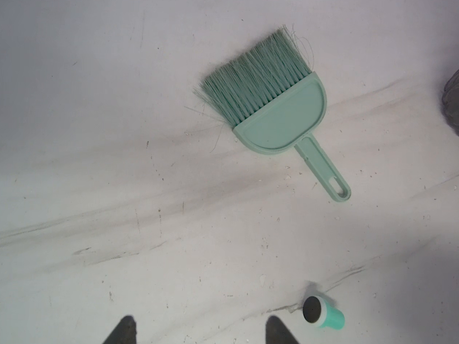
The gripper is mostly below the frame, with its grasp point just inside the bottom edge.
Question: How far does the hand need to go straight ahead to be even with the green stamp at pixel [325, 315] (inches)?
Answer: Approx. 3.6 in.

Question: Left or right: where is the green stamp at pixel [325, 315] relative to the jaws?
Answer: Right, as far as I can tell.

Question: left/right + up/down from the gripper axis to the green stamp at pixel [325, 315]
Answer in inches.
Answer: Move 4.4 in to the right and 4.3 in down.

